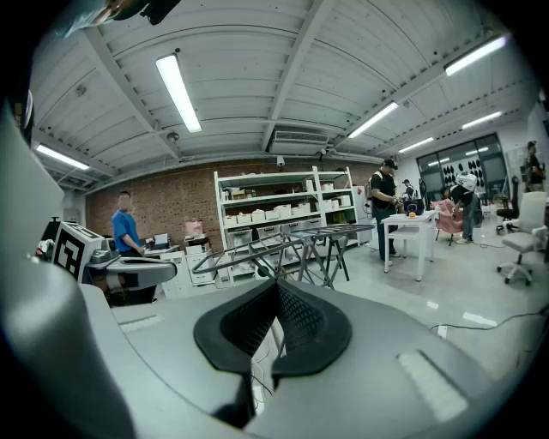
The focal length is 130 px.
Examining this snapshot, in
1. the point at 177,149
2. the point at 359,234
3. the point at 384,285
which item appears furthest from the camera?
the point at 359,234

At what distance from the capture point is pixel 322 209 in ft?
8.471

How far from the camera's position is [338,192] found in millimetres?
2908

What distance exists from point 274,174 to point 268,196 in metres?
0.450

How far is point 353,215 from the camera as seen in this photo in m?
2.893

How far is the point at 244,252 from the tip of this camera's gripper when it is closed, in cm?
228.9

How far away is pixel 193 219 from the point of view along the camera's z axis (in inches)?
100.57

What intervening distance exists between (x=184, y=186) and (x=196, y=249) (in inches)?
58.08

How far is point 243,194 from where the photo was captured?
7.075ft

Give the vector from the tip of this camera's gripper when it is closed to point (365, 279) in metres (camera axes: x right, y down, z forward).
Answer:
(1.240, 0.812, 1.386)

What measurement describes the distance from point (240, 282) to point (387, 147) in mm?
5509

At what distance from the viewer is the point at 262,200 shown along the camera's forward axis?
2.473 m

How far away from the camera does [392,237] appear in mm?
1407

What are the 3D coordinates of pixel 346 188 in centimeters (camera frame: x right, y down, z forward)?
(175.4, -71.9, 298.3)

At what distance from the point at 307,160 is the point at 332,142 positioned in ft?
2.864

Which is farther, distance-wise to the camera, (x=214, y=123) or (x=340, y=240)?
(x=214, y=123)

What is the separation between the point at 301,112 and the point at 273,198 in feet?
5.655

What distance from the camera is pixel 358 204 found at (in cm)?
293.7

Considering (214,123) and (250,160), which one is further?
(250,160)

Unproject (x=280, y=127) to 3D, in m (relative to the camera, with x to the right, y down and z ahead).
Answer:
(0.065, -1.840, 2.355)

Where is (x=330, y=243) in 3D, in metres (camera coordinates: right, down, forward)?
(0.705, 0.356, 1.611)

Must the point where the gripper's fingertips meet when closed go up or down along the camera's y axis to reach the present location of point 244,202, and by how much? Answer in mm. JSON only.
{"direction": "up", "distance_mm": 321}

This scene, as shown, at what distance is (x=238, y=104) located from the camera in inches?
63.68

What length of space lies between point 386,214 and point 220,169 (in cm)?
338.1

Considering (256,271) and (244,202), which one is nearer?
(256,271)

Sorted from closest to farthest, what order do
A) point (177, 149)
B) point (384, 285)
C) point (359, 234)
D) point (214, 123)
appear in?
point (384, 285)
point (214, 123)
point (177, 149)
point (359, 234)

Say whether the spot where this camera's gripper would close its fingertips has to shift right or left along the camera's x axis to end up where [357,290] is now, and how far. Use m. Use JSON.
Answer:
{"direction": "right", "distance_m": 0.996}
